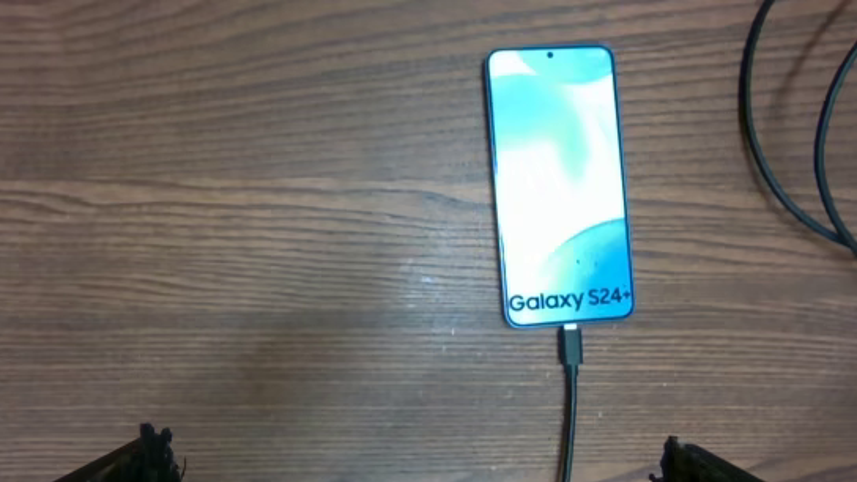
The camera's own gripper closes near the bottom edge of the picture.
To center the phone near [550, 84] on the tool axis, the gripper moves 0.073m to the right and 0.047m up.
The phone near [550, 84] has a depth from the camera of 0.290m.
